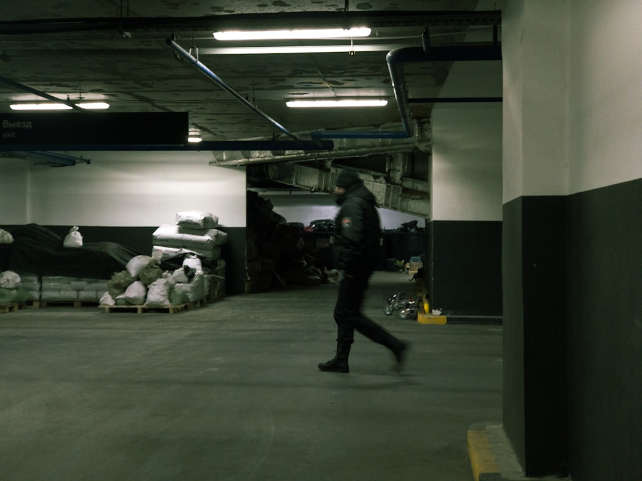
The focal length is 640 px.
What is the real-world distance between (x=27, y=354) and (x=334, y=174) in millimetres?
8455

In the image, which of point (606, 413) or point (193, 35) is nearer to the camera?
point (606, 413)

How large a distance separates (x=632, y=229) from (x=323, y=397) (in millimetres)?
3224

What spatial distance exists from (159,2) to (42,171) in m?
9.85

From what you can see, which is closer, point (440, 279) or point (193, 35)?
point (193, 35)

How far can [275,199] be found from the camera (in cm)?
2822

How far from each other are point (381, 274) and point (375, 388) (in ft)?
58.1

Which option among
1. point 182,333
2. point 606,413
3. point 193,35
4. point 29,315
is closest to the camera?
point 606,413

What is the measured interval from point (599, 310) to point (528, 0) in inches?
56.8

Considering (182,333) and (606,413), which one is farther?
(182,333)

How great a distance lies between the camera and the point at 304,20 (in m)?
5.62

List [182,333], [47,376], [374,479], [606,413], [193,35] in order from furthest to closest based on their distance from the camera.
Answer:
[182,333], [193,35], [47,376], [374,479], [606,413]

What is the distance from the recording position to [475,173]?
31.9ft

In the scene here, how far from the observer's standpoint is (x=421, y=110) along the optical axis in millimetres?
10750

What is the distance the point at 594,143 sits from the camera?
2.54 meters

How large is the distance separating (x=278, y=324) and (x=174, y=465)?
597cm

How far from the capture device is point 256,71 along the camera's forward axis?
8.63m

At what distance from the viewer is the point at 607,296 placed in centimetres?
238

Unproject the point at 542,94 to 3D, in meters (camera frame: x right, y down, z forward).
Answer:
(1.02, -0.67, 2.96)

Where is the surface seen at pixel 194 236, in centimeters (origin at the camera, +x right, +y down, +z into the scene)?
(-261, -9, 1324)

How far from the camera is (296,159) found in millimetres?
13375

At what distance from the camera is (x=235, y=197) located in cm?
1451

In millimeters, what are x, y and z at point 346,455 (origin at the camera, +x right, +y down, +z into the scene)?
(142, 1199, 3596)
